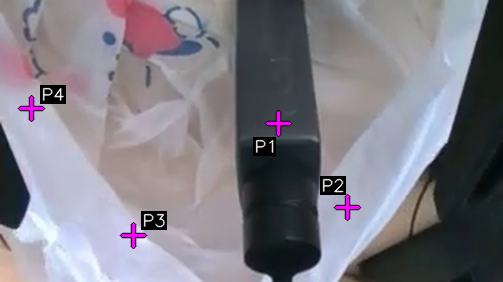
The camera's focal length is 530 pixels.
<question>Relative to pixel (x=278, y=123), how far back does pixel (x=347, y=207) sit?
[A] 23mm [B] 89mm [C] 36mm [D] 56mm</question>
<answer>[D] 56mm</answer>
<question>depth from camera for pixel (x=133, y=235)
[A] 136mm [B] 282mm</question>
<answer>[B] 282mm</answer>
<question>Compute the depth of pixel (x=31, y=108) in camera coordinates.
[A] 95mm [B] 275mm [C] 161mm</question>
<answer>[B] 275mm</answer>
